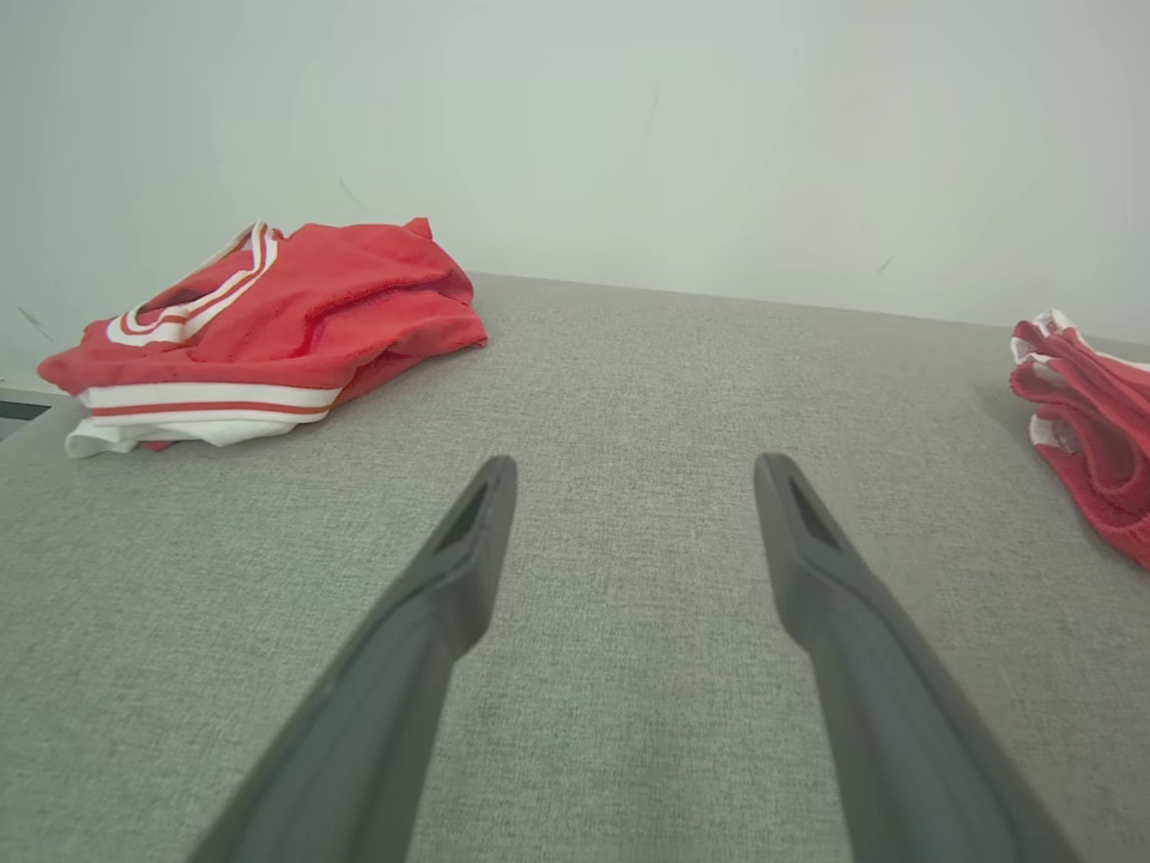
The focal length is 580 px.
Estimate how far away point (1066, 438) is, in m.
0.294
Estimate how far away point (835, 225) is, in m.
0.616
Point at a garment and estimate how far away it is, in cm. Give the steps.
Position in the image: (316, 309)
Endpoints: (91, 412), (441, 250)
Size in pixels = sqrt((441 - 91)^2 + (412 - 250)^2) = 386 px
True size: about 20.6 cm
Distance from the camera = focal length * true size / size in pixels = 580 * 20.6 / 386 = 31.0 cm
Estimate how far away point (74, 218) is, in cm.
64.8
